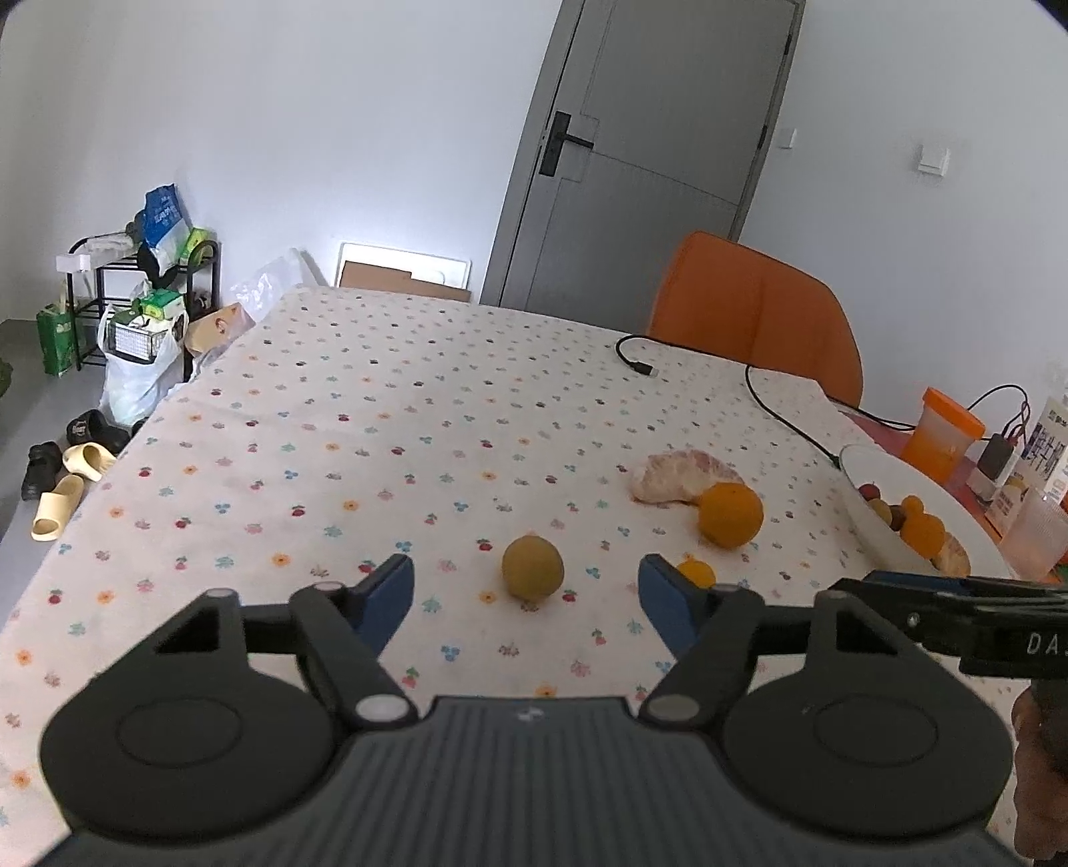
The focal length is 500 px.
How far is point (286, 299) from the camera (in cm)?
42.8
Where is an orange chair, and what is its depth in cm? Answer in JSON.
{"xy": [755, 314], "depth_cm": 80.6}
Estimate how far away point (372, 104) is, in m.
1.27
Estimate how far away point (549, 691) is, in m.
0.17
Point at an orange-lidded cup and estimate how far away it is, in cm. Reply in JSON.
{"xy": [943, 434], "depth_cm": 45.4}
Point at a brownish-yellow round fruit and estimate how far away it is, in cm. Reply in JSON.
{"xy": [532, 567], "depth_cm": 19.9}
